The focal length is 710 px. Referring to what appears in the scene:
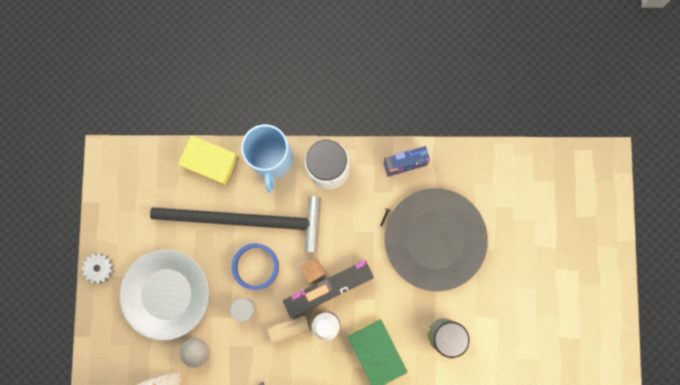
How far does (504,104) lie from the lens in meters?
2.172

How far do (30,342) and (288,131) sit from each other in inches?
39.16

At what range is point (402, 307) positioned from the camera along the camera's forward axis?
1413 millimetres

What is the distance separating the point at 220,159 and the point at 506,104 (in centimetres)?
107.5

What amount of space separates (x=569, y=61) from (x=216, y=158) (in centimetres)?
126.1

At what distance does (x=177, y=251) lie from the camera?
142.3cm

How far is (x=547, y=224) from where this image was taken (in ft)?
4.674

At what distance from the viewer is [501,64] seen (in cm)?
218.9

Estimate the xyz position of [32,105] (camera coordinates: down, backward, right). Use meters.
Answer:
(-0.271, -2.219, -0.957)

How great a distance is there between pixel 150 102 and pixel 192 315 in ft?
3.272

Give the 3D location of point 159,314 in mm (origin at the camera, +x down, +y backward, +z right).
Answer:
(244, -1422, -361)

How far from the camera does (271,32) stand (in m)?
2.225

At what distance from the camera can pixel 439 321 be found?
1358 millimetres

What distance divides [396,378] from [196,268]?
1.468ft

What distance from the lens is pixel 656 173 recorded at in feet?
6.990

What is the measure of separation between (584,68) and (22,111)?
1737 mm

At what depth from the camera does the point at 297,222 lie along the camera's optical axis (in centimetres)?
141.6

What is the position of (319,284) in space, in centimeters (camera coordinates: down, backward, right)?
(17.7, -137.8, -4.0)
